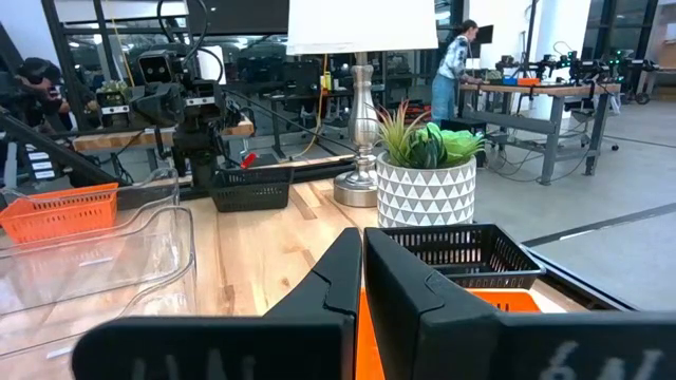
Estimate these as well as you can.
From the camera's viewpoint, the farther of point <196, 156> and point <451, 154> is point <196, 156>.
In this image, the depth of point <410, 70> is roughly 4.8 metres.
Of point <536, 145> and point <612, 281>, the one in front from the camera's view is point <612, 281>.
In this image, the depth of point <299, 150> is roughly 4.6 metres.
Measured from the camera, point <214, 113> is 0.6 metres away.
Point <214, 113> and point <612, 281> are 2.2 metres apart.
